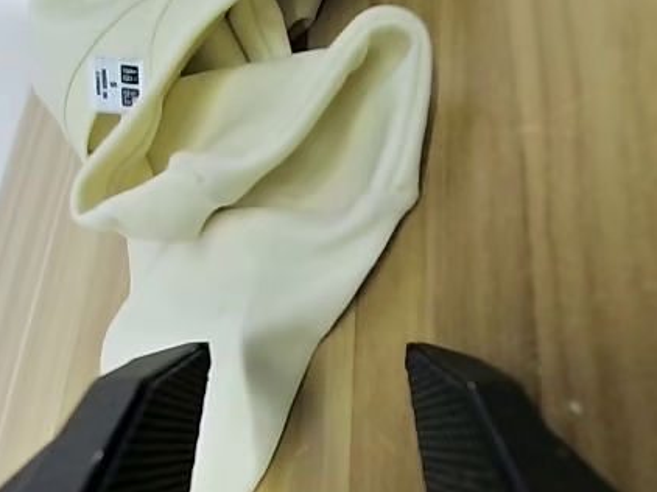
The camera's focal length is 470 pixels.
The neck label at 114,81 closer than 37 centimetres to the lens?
yes
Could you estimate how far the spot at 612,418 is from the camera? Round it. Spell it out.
eight centimetres
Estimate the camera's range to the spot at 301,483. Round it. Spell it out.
twelve centimetres
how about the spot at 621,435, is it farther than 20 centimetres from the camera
no
